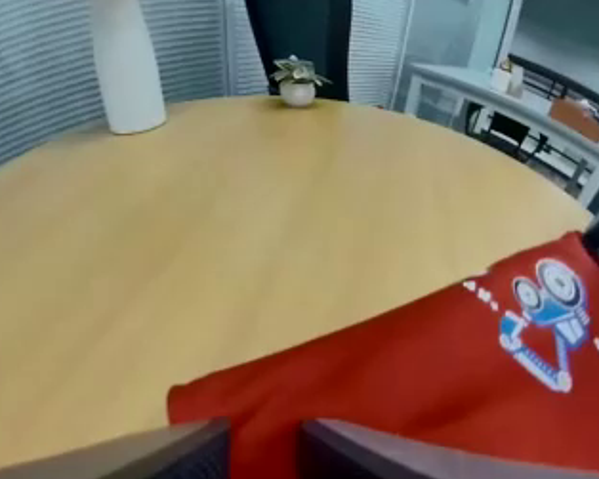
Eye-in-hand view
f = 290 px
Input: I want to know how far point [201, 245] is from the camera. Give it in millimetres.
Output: ~207 millimetres
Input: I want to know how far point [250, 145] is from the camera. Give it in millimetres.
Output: ~358 millimetres
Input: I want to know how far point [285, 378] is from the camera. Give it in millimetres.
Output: ~112 millimetres
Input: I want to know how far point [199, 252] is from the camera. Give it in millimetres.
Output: ~201 millimetres
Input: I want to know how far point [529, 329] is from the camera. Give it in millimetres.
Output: ~144 millimetres
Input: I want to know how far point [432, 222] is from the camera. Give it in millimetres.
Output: ~259 millimetres
